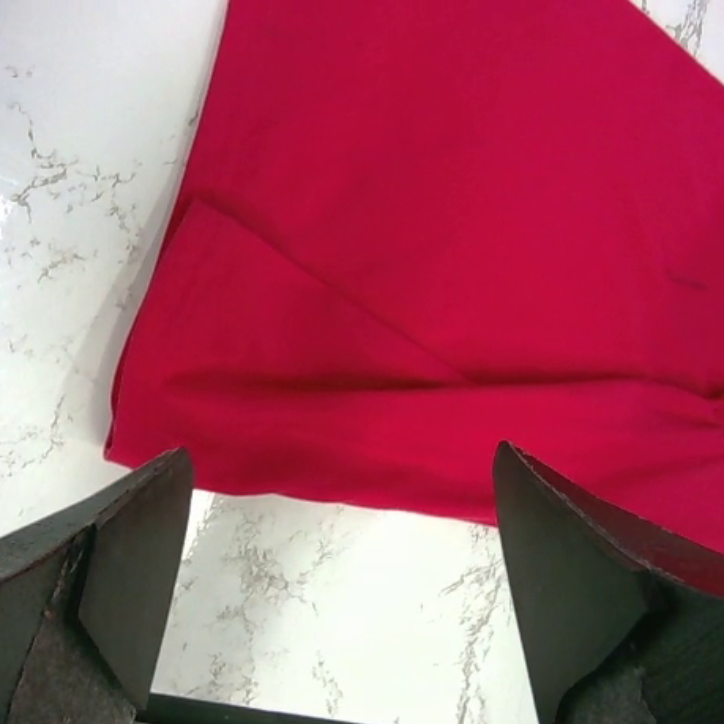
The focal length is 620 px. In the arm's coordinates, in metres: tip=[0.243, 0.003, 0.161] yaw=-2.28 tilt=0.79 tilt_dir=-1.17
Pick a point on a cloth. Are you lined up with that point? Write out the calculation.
Cloth: at (469, 224)
Spot straight below the gripper: (210, 368)
Error right in the image ≈ 0.140 m
Error up in the image ≈ 0.066 m
Image right, in the arm's axes = (cos(yaw), sin(yaw)) = (cos(-2.28), sin(-2.28)) = (-0.651, -0.759)
Image up, in the arm's axes = (-sin(yaw), cos(yaw)) = (0.759, -0.651)
Move = error right × image right + error up × image up = 0.140 × (-0.651, -0.759) + 0.066 × (0.759, -0.651) = (-0.041, -0.149) m
Target = tip + move = (0.243, 0.003) + (-0.041, -0.149) = (0.202, -0.146) m
Distance to move = √((-0.041)² + (-0.149)²) = 0.155 m
Lined up (within 0.02 m)? 0.155 ≥ 0.02, so no
